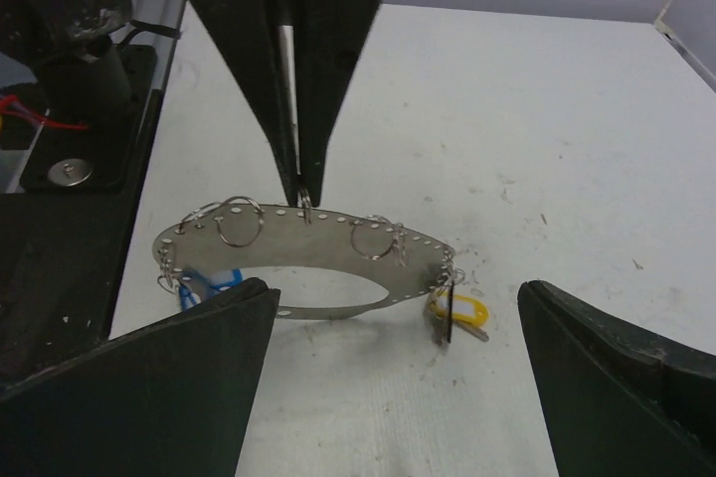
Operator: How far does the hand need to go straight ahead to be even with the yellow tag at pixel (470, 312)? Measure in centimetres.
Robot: 8.4
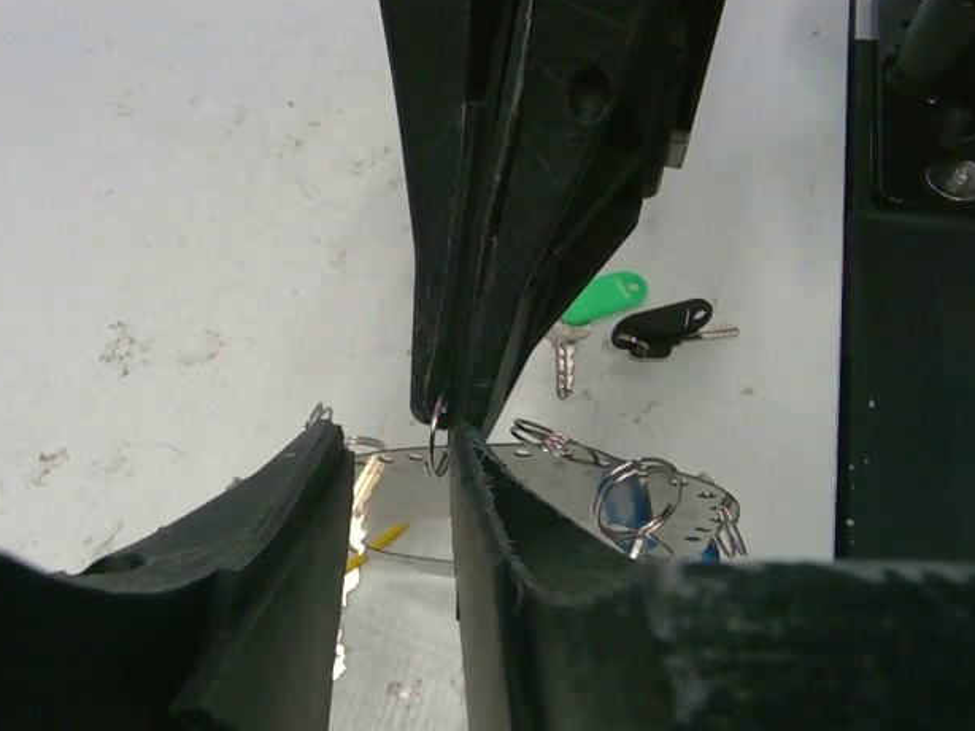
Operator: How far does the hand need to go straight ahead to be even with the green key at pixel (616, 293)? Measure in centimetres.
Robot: 16.2
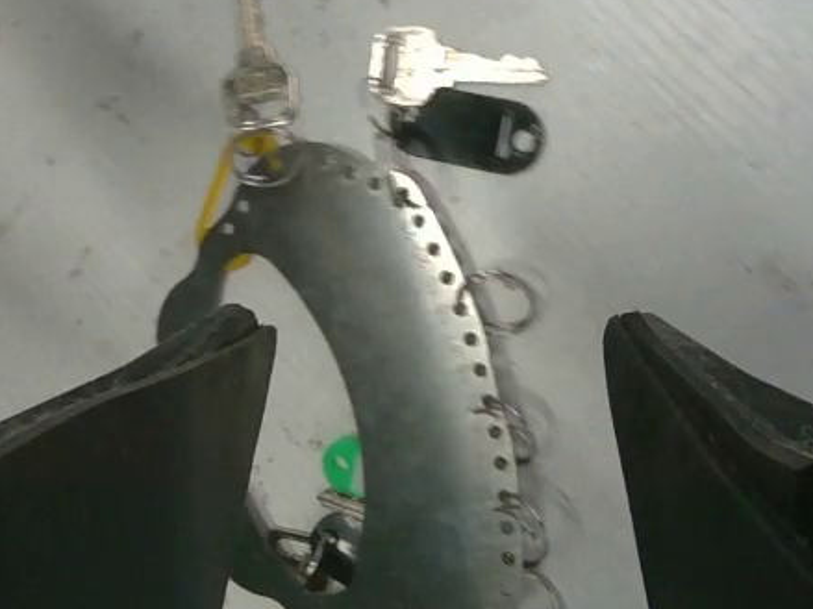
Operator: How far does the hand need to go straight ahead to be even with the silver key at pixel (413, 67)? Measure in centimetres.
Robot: 11.3
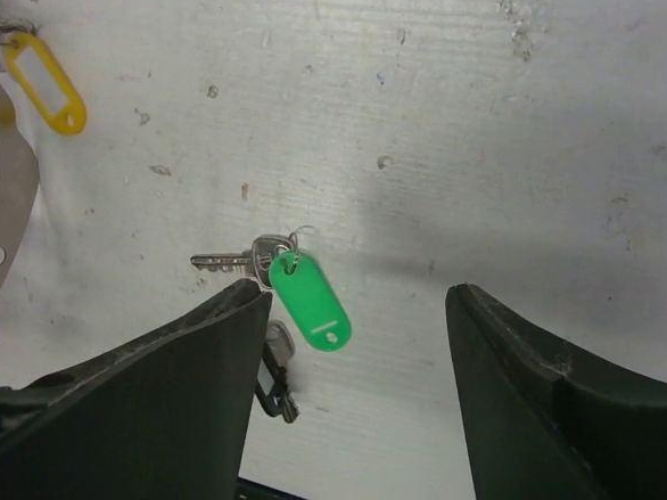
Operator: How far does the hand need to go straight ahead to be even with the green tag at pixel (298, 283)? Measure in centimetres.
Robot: 3.6
